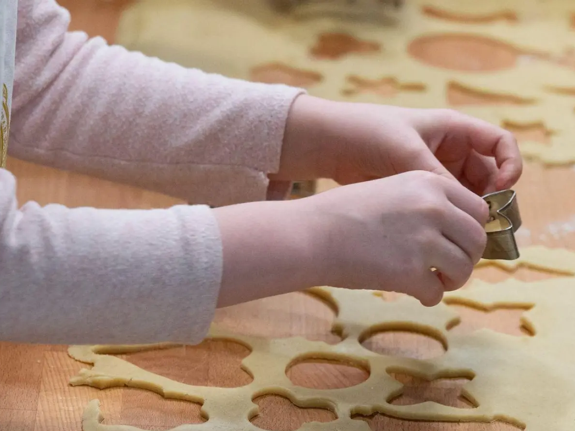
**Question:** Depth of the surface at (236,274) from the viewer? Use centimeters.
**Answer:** It's 56.8 centimeters away.

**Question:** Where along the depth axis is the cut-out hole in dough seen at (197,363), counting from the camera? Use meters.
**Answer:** That's 0.659 meters.

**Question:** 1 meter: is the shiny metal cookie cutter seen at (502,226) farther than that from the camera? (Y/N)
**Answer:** N

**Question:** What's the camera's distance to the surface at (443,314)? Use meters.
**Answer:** I'd estimate 0.698 meters.

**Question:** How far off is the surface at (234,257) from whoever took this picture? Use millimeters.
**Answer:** It's about 566 millimeters away.

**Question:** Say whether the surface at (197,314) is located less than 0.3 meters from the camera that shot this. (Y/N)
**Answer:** N

